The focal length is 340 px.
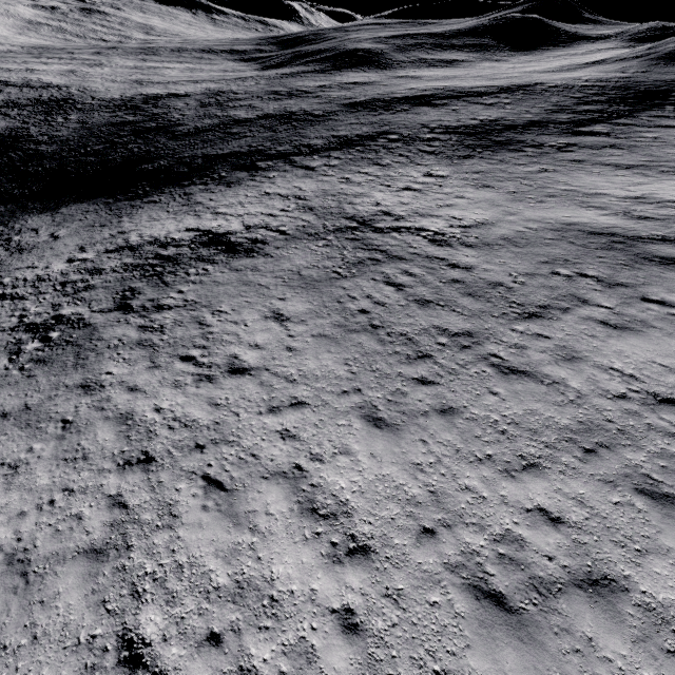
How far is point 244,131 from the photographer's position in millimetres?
41906

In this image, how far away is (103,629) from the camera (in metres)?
5.95

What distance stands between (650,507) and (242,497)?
8255mm

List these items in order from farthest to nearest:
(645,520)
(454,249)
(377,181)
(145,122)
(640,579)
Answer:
(145,122) > (377,181) > (454,249) > (645,520) > (640,579)

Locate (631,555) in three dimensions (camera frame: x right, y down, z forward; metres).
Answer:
(5.16, 3.83, 5.93)

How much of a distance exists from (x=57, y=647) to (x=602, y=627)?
9010 mm

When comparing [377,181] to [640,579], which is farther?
[377,181]

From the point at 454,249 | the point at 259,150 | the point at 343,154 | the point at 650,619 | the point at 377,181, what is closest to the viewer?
the point at 650,619

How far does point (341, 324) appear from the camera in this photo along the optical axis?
40.7ft

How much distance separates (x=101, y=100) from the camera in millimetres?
61062

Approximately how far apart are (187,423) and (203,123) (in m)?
50.5

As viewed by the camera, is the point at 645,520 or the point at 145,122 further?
the point at 145,122

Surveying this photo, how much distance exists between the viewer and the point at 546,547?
6152 mm

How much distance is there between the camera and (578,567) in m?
5.87

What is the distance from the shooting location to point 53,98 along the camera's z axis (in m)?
62.2

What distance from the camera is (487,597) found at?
5688mm

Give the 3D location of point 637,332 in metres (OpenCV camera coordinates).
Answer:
(9.12, -0.14, 10.26)

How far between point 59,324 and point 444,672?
62.4 ft

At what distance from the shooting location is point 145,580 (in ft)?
21.3

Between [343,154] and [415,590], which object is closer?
[415,590]

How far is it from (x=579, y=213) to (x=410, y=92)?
40.3 meters

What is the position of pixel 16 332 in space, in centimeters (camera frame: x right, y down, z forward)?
(-1516, -22, 1593)

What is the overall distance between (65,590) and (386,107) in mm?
50624
